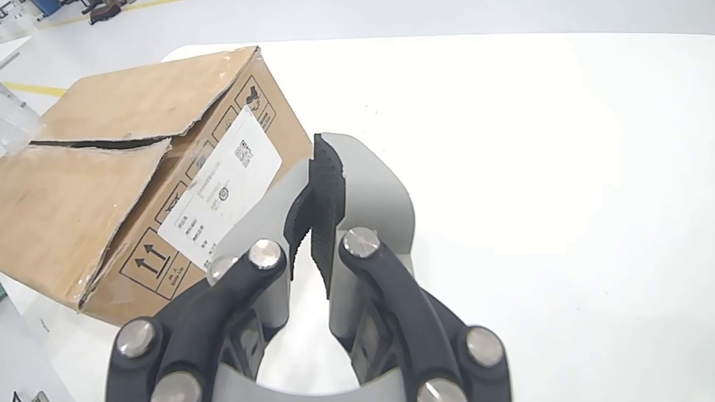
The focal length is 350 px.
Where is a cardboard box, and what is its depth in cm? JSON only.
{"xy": [87, 216], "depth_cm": 24.3}
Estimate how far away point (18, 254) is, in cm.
24.9
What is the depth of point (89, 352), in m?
0.377
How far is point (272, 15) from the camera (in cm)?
231.6
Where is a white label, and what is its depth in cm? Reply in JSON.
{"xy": [244, 162], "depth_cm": 30.6}
